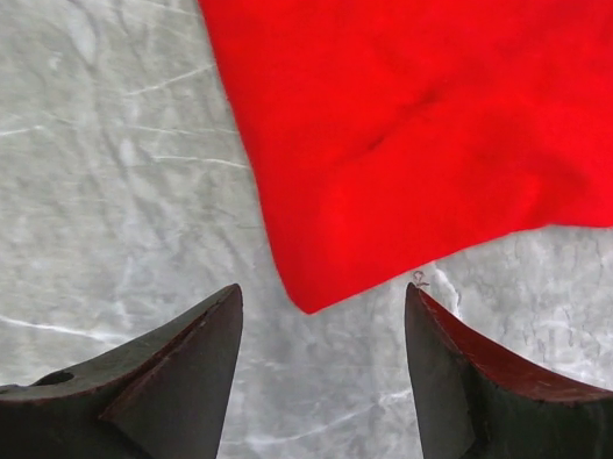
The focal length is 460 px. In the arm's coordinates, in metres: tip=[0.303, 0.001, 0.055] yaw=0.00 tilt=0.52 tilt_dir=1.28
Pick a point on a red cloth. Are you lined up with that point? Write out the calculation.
Red cloth: at (429, 109)
Spot straight below the gripper: (311, 261)
Offset right in the picture ≈ 0.045 m
Offset up in the picture ≈ 0.055 m
Picture right, in the arm's axes = (cos(yaw), sin(yaw)) = (cos(0.00), sin(0.00)) = (1.000, 0.000)
Picture up, in the arm's axes = (-sin(yaw), cos(yaw)) = (0.000, 1.000)
Move = offset right * picture right + offset up * picture up = 0.045 * (1.000, 0.000) + 0.055 * (0.000, 1.000) = (0.045, 0.055) m
Goal = tip + move = (0.303, 0.001) + (0.045, 0.055) = (0.348, 0.056) m
Length of the move = sqrt(0.045^2 + 0.055^2) = 0.071 m
Lined up (within 0.02 m)? 0.071 >= 0.02, so no
